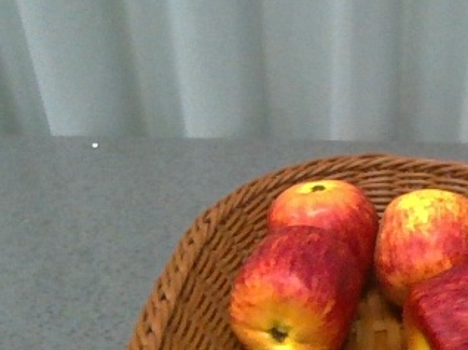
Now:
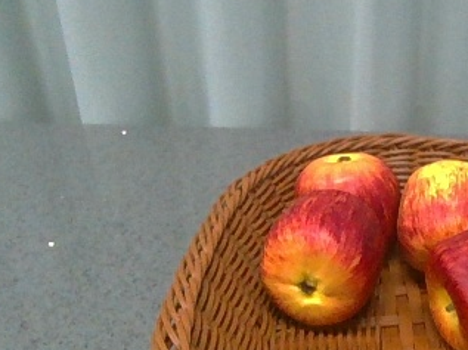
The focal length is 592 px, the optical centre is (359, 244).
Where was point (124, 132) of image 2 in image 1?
[95, 144]
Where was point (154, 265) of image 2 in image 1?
[121, 298]
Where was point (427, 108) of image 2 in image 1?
[410, 114]
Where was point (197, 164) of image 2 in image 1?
[170, 180]
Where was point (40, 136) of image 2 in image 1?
[7, 150]
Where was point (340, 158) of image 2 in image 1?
[313, 188]
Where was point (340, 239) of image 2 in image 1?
[311, 285]
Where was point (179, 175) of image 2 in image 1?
[151, 192]
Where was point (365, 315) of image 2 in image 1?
out of view
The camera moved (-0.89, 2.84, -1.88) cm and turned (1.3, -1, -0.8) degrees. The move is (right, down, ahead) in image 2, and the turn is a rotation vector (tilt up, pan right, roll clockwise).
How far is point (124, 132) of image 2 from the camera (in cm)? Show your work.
Match in image 1: (95, 144)
Lens distortion: small
Corrected for the turn = (95, 144) rotated by (-1.3, 1, 0.8) degrees = (110, 155)
Disparity in y = 155 − 132 = 23 px
Pixels from centre = 155 − 244 = -89 px
Depth = (focal length × move down − pixels from centre × move ahead) ÷ disparity = (592 × 2.84 − (-89) × (-1.88)) ÷ 23 = (1681.28 − 167.32) ÷ 23 = 1513.96 ÷ 23 = 65.8 cm
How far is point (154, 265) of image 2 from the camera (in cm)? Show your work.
Match in image 1: (121, 298)
Lens distortion: small
Corrected for the turn = (121, 298) rotated by (-1.3, 1, 0.8) degrees = (132, 308)
Disparity in y = 308 − 265 = 43 px
Pixels from centre = 308 − 244 = 64 px
Depth = (focal length × move down − pixels from centre × move ahead) ÷ disparity = (592 × 2.84 − 64 × (-1.88)) ÷ 43 = (1681.28 − (-120.32)) ÷ 43 = 1801.6 ÷ 43 = 41.9 cm
